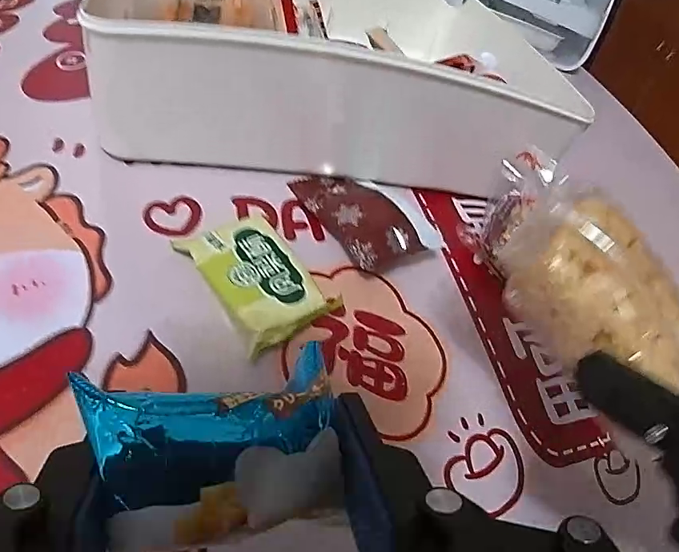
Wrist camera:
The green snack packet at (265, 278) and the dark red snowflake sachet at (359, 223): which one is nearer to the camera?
The green snack packet
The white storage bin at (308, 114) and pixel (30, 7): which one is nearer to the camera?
The white storage bin at (308, 114)
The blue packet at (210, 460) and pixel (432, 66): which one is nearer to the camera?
The blue packet at (210, 460)
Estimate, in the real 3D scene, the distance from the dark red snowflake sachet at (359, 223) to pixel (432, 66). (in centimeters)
About 9.0 cm
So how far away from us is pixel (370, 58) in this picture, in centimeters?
About 22.2 cm
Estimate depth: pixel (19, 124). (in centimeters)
About 24.6 cm
